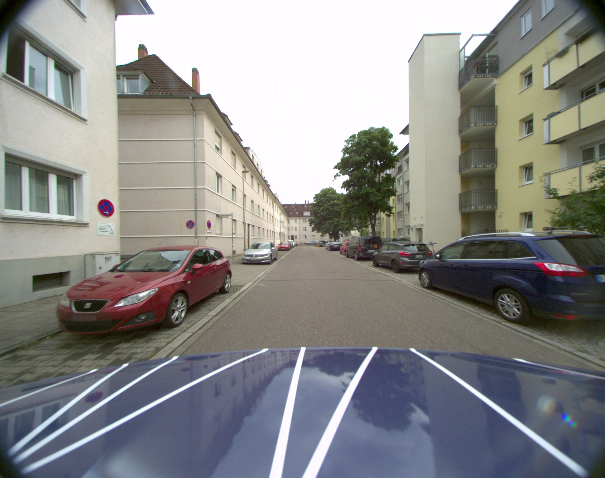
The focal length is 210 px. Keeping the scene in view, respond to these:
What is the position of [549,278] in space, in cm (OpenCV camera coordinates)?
(388, 59, 335)

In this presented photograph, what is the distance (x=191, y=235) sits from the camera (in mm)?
13259

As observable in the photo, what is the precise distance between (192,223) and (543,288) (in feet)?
48.2

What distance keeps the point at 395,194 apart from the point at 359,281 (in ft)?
85.2

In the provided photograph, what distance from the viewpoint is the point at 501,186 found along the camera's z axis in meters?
13.8

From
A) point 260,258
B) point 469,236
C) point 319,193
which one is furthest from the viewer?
point 319,193

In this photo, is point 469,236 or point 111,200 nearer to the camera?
point 111,200

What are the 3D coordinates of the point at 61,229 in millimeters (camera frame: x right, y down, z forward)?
(-6480, -309, 5681)

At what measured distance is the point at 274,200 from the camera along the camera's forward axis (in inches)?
1734

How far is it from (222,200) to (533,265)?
647 inches

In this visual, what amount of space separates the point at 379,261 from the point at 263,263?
681 cm

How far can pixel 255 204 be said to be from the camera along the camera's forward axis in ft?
88.6

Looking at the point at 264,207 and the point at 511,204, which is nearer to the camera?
the point at 511,204

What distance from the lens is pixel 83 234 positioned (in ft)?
20.6

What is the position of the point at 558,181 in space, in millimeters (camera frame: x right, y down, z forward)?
(12074, -2809, 10050)

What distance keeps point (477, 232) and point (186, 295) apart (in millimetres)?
19918

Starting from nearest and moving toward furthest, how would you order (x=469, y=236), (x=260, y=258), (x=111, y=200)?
(x=111, y=200)
(x=260, y=258)
(x=469, y=236)

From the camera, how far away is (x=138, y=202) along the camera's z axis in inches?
521

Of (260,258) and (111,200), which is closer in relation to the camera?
(111,200)

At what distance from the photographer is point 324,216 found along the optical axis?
63.1 meters

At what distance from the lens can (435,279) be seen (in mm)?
6067

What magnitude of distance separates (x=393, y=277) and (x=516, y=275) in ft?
19.5

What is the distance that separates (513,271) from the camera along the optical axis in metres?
3.92
